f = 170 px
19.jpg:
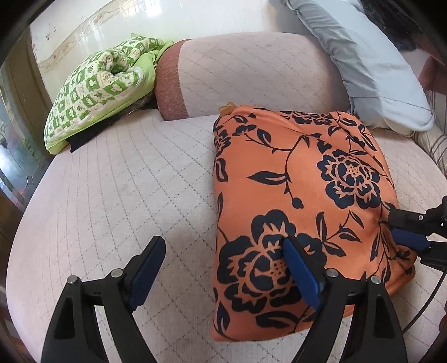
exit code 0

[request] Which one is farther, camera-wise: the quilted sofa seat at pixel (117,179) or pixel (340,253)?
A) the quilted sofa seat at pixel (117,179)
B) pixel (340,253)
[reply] A
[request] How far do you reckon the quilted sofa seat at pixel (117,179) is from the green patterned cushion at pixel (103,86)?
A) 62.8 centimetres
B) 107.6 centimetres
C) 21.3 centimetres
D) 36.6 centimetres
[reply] C
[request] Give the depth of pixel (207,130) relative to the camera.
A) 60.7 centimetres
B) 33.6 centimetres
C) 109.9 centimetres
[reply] B
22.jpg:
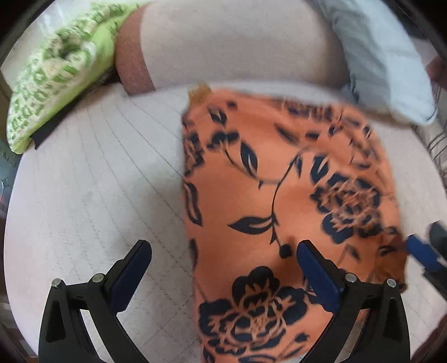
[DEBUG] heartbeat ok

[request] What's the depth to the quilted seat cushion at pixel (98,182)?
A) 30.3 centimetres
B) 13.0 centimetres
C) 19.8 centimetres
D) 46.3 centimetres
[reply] C
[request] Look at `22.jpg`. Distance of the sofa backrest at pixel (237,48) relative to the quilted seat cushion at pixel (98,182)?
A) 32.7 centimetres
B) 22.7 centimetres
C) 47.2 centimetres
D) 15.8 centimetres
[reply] A
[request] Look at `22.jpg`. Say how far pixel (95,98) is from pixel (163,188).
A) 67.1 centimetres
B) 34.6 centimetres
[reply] B
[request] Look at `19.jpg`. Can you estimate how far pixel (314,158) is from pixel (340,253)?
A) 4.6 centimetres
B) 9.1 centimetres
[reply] B
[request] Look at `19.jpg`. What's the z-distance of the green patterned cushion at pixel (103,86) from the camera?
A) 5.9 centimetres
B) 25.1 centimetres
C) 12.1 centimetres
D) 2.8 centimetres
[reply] B
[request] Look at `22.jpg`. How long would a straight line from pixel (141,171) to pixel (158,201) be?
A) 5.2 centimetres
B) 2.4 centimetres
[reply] A
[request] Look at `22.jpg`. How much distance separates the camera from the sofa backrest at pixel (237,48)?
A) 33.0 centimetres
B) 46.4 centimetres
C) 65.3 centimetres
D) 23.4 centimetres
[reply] D
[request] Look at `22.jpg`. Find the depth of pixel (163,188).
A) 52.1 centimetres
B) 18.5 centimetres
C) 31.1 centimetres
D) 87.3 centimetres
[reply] B
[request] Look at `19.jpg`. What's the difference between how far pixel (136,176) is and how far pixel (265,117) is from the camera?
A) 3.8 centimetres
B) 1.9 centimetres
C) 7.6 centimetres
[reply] C
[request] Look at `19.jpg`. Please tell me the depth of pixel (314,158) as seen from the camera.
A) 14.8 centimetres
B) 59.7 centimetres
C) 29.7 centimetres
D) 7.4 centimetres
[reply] A
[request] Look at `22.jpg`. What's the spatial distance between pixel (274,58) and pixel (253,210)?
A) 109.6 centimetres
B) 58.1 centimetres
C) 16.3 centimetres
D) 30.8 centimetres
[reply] D
